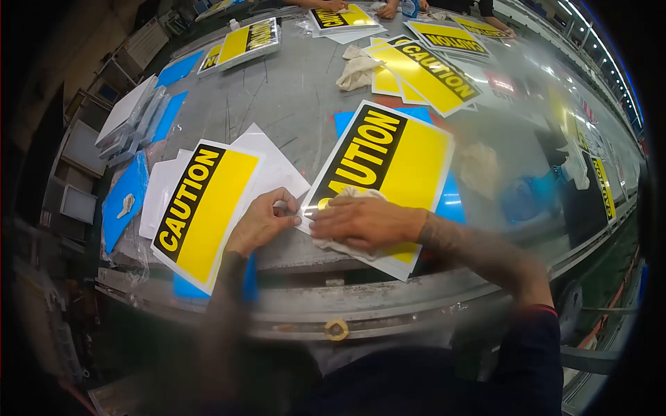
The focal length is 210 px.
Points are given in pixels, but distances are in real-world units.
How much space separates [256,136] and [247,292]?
0.375 meters

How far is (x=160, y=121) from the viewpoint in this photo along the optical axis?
59.5 centimetres

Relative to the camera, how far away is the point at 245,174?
1.552 feet

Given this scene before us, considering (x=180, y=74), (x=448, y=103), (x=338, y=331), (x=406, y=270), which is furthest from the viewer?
(x=180, y=74)

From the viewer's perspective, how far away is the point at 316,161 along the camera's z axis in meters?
0.464

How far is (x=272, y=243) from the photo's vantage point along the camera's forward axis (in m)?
0.421

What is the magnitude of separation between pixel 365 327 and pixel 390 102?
525 millimetres

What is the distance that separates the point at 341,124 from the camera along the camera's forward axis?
48.3 centimetres

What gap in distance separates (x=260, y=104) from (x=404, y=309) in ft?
2.043

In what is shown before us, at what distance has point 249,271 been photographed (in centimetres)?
40.9

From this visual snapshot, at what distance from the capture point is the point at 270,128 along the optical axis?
505 millimetres

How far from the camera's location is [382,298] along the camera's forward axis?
1.193 feet

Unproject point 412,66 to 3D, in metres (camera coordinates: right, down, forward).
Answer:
(0.272, -0.454, 0.521)

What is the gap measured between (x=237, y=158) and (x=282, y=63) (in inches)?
15.71

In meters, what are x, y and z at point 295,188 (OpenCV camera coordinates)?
(-0.066, -0.046, 0.447)

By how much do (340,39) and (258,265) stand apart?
796 millimetres

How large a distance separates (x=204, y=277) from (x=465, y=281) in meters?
0.562

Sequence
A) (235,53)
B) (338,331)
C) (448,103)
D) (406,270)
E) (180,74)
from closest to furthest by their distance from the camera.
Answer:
(338,331) → (406,270) → (448,103) → (235,53) → (180,74)

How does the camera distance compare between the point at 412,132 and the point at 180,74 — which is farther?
the point at 180,74

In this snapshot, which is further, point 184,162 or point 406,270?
point 184,162

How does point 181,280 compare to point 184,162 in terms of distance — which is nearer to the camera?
point 181,280

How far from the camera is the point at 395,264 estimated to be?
0.373 m

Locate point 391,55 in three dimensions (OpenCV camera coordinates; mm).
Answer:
(213, -512, 544)
